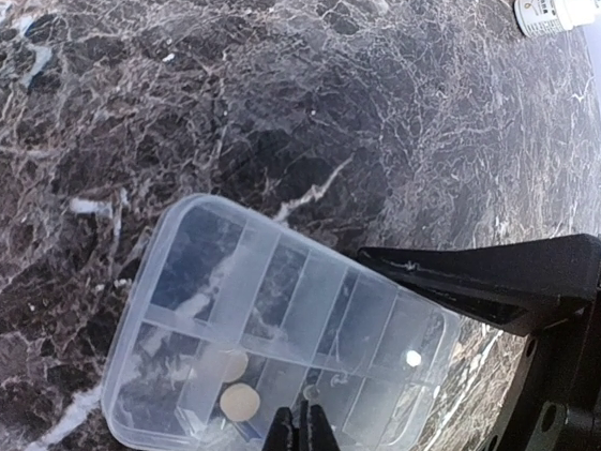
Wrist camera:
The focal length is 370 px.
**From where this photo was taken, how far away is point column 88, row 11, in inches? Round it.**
about 3 in

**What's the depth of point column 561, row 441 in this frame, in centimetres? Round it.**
about 6 cm

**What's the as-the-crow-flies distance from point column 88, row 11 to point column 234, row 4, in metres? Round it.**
about 0.04 m

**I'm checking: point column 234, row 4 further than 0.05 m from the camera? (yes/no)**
yes

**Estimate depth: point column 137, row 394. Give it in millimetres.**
about 91 mm

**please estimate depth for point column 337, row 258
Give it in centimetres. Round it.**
about 13 cm

